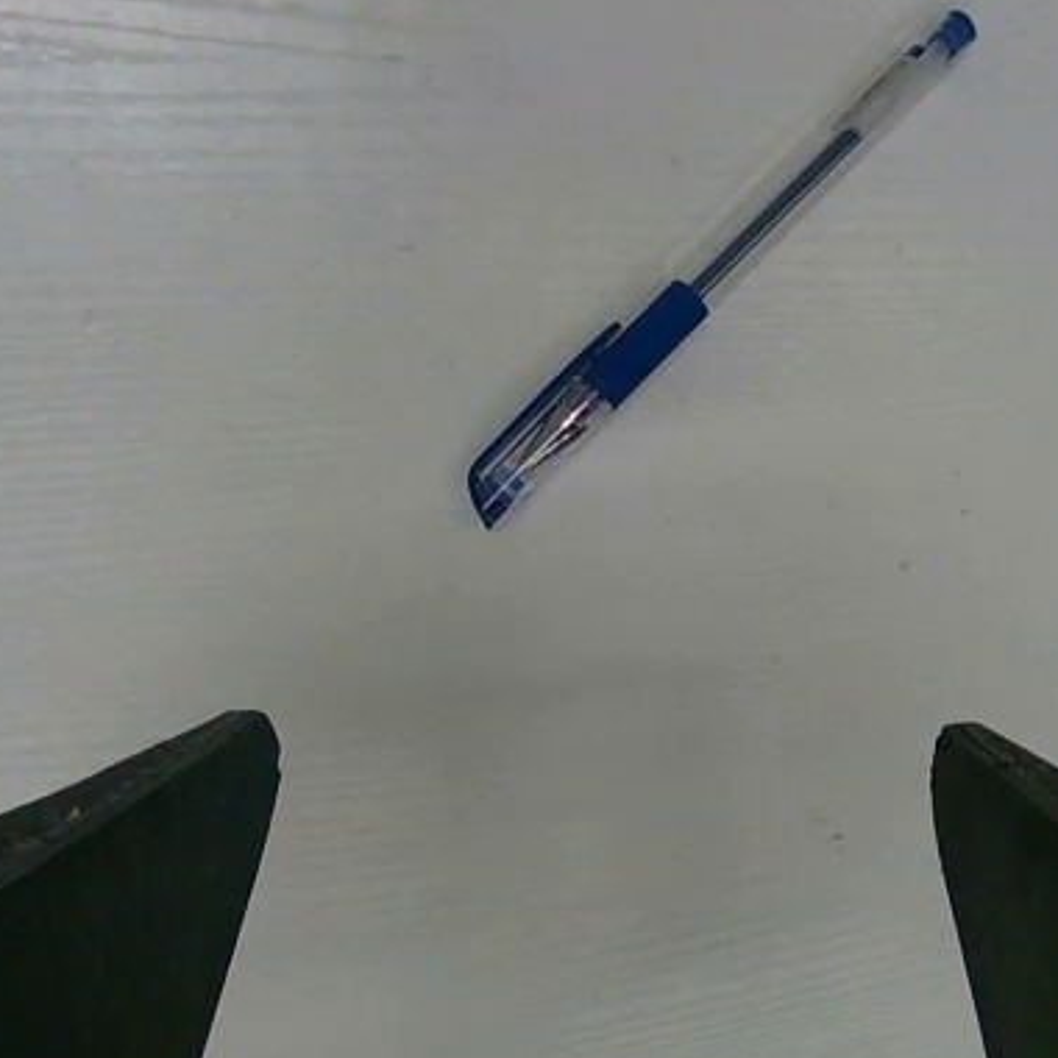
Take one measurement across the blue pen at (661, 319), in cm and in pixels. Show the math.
True span ≈ 14.6 cm
Edges: (475, 506), (965, 16)
Apparent span = √((965 − 475)² + (506 − 16)²) = 693 px
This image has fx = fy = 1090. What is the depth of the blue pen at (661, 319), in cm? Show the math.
Distance from the camera = focal length × true span / apparent span = 1090 × 14.6 / 693 = 23.0 cm
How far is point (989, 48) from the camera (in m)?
0.24
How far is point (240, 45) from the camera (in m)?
0.20
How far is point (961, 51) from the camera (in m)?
0.24
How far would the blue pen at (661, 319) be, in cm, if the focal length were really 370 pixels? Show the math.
Distance from the camera = focal length × true span / apparent span = 370 × 14.6 / 693 = 7.8 cm
